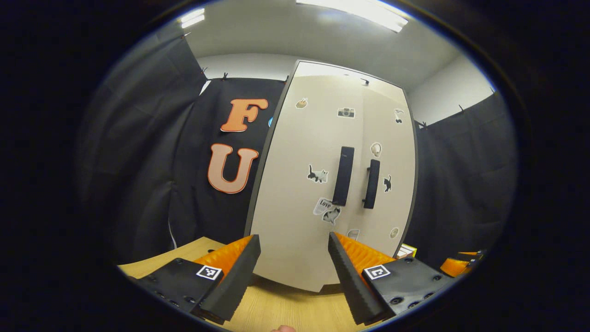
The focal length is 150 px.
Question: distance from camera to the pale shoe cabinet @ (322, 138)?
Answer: 382 mm

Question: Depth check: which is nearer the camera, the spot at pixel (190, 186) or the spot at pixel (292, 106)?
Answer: the spot at pixel (292, 106)

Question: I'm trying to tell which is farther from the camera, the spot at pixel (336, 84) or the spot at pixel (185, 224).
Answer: the spot at pixel (185, 224)

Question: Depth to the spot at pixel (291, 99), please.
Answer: 429 mm

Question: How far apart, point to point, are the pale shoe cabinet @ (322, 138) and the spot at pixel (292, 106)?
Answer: 157 mm

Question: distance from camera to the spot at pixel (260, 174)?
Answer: 386 mm

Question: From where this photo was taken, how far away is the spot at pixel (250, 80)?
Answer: 938 mm

